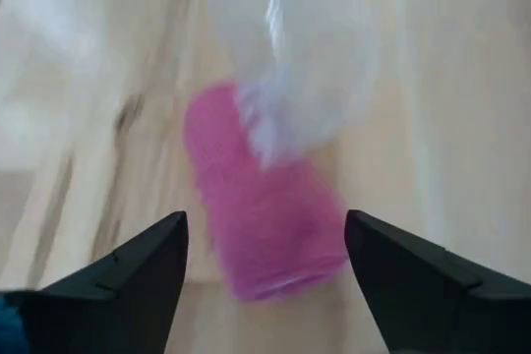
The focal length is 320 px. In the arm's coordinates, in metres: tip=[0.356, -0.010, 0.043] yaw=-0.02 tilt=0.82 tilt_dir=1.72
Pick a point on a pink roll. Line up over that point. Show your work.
Pink roll: pixel (274, 209)
Where the gripper would land: (275, 251)
Gap right in the picture ≈ 0.001 m
Gap up in the picture ≈ 0.018 m
Picture right, in the arm's axes = (cos(yaw), sin(yaw)) = (cos(-0.02), sin(-0.02)) = (1.000, -0.020)
Picture up, in the arm's axes = (-sin(yaw), cos(yaw)) = (0.020, 1.000)
Move = gap right · picture right + gap up · picture up = 0.001 · (1.000, -0.020) + 0.018 · (0.020, 1.000) = (0.001, 0.018) m
Goal = tip + move = (0.356, -0.010) + (0.001, 0.018) = (0.357, 0.008) m
Length of the move = √(0.001² + 0.018²) = 0.018 m
Lined up to begin with (within 0.02 m)? 0.018 < 0.02, so yes
